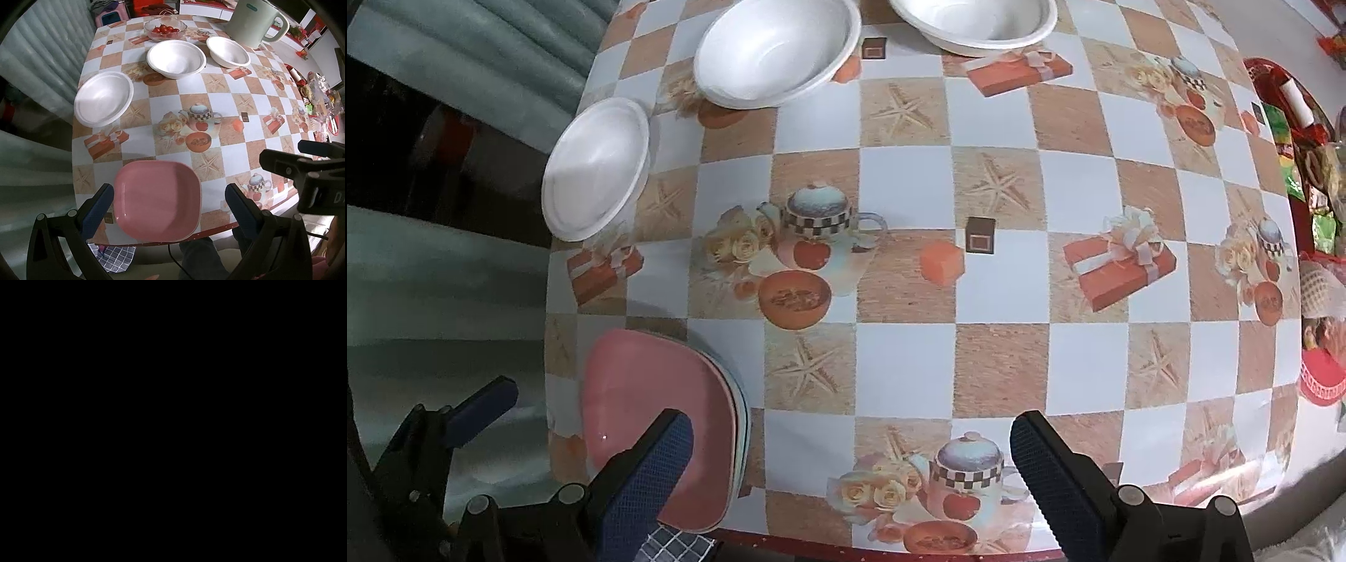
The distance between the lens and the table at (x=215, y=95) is 28 centimetres.
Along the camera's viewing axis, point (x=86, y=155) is 24 centimetres out.
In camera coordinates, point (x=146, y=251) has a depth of 63 centimetres.
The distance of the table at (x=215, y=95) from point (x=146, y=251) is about 90 centimetres.
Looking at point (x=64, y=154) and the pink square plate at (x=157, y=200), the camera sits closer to the pink square plate at (x=157, y=200).
